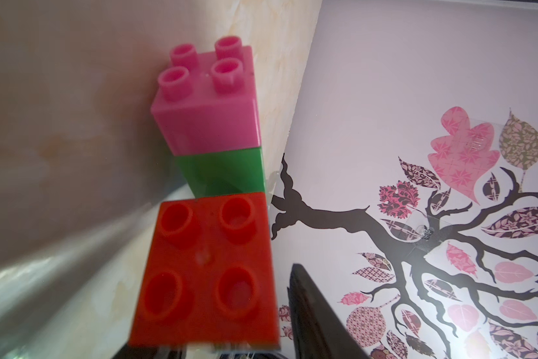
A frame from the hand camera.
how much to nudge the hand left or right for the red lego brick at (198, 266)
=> From here, 1.2cm to the left.
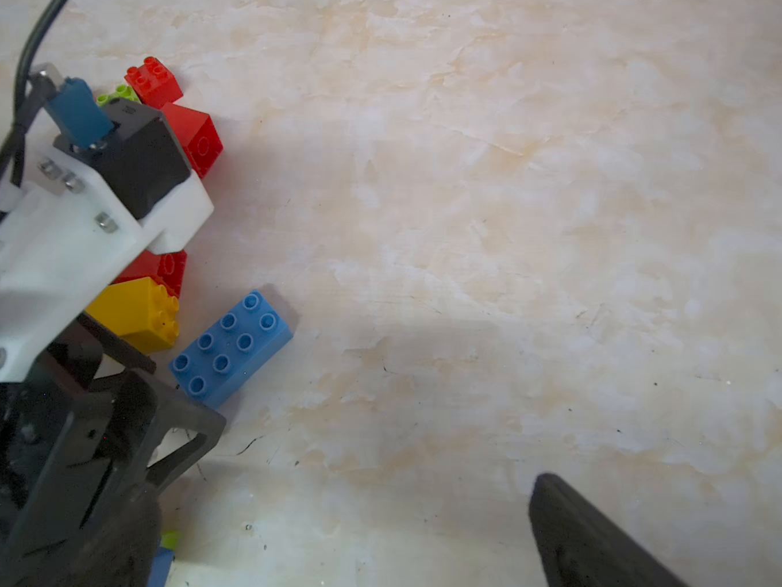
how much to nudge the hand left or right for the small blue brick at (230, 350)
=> From here, 6.7cm to the left.
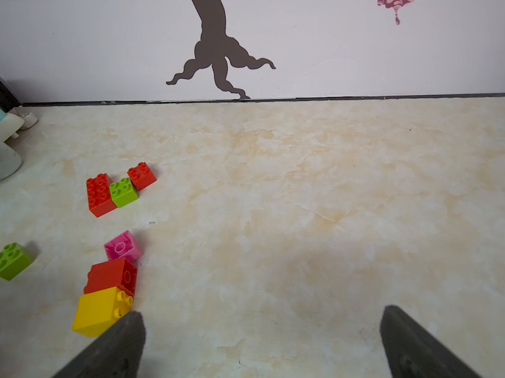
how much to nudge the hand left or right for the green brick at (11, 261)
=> From here, 32.3cm to the left.
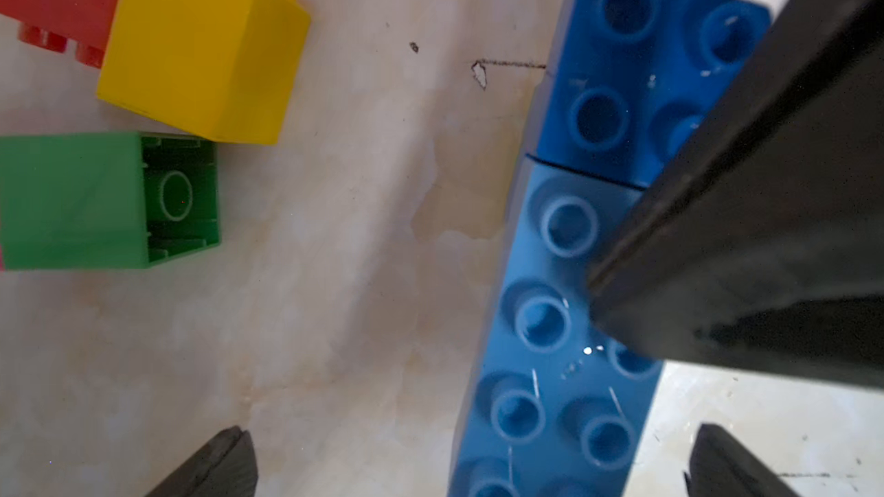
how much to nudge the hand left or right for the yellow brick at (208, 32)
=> From here, 6.0cm to the left.
